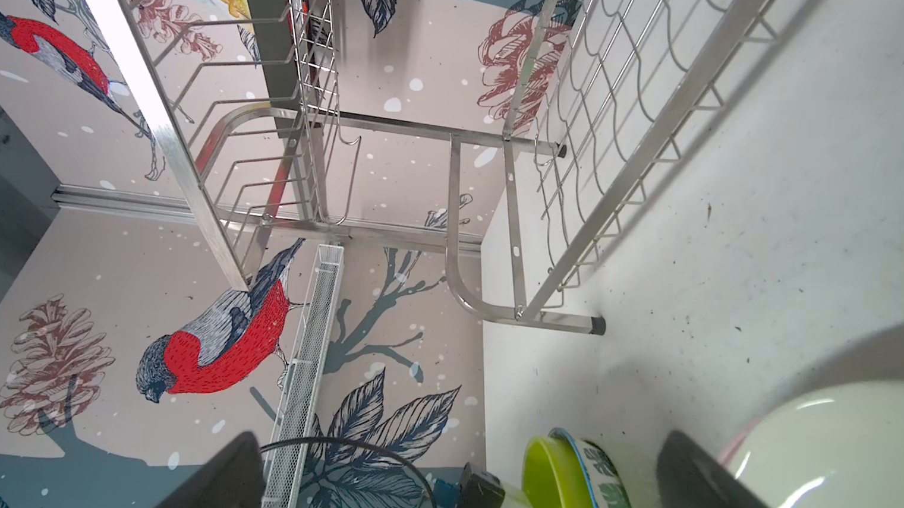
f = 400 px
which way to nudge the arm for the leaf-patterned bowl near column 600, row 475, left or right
Right
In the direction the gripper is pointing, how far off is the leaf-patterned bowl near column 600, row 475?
7.8 cm
